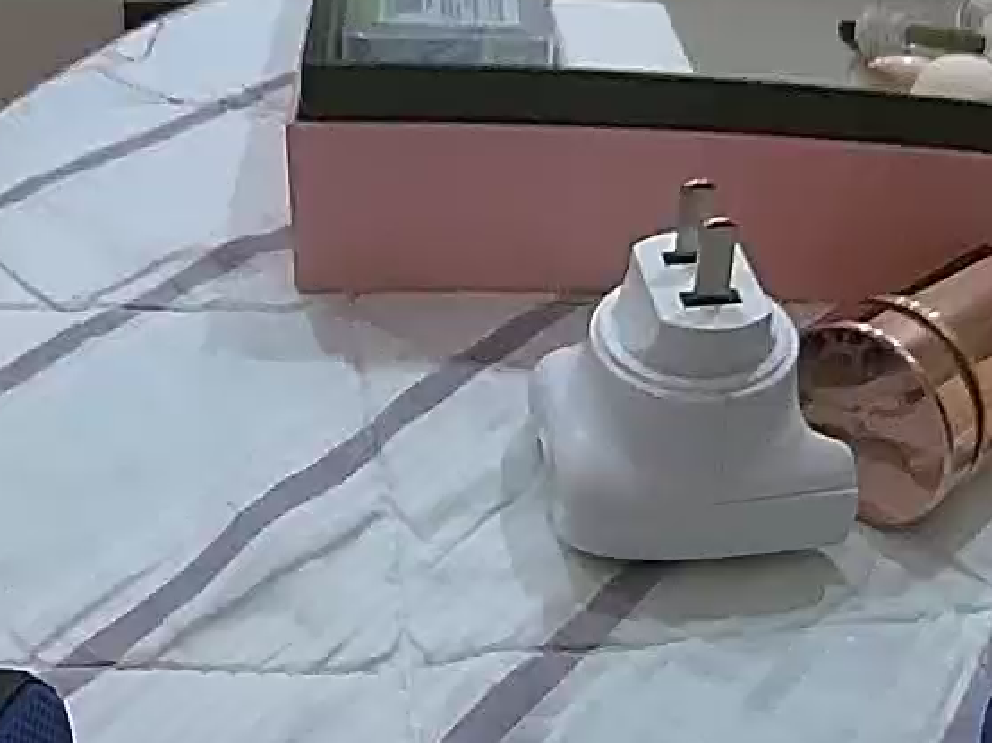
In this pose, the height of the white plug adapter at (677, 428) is 51 mm.
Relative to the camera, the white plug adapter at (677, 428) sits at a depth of 186 mm.
